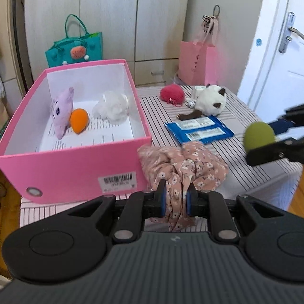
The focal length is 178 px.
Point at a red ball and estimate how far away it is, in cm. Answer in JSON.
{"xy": [171, 95], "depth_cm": 44.2}
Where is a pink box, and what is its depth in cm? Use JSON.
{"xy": [77, 170], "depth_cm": 18.4}
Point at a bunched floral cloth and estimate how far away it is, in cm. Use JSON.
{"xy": [184, 164], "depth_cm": 15.7}
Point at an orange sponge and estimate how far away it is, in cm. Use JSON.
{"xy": [79, 117], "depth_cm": 31.7}
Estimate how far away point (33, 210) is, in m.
0.194
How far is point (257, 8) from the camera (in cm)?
50.7
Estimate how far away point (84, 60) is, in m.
0.762
